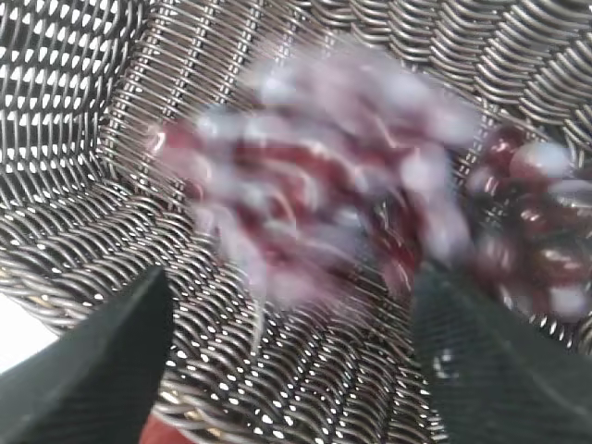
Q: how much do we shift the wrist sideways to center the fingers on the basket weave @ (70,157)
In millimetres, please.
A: left 131 mm
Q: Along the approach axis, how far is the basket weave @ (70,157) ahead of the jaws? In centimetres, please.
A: 16.7 cm
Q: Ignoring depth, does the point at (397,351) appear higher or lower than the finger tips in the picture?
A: lower
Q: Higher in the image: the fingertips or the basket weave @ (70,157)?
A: the basket weave @ (70,157)
